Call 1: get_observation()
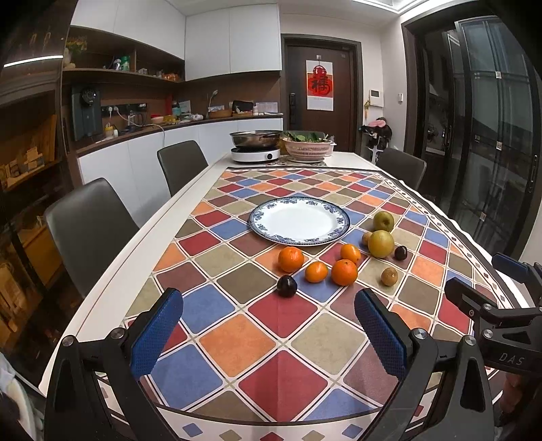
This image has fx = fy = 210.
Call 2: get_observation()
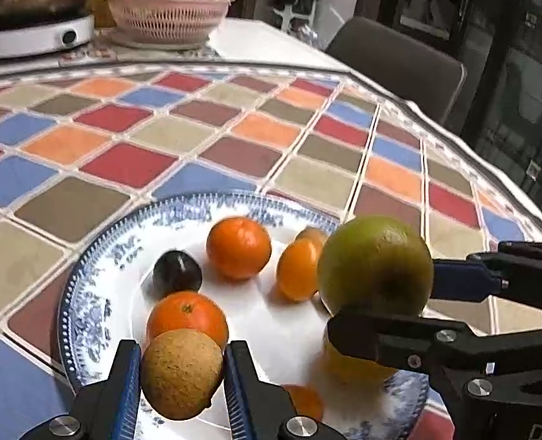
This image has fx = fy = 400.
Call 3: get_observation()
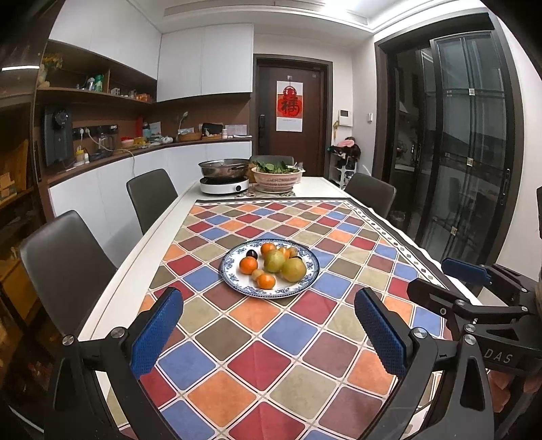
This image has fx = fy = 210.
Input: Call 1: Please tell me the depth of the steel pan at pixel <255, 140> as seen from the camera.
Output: 35.6 in
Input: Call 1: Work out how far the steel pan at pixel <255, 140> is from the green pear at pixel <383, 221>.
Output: 28.3 in
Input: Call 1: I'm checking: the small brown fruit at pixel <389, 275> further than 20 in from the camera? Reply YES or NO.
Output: NO
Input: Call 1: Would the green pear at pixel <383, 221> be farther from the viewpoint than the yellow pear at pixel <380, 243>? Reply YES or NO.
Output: YES
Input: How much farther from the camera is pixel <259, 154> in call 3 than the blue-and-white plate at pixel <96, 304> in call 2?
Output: 89.9 in
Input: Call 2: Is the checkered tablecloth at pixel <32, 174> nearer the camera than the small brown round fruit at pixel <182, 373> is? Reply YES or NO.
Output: NO
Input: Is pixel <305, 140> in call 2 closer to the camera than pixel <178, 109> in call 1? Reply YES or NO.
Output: YES
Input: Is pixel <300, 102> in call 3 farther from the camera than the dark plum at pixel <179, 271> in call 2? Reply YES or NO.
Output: YES
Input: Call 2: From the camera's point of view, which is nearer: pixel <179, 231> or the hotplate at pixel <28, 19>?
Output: pixel <179, 231>
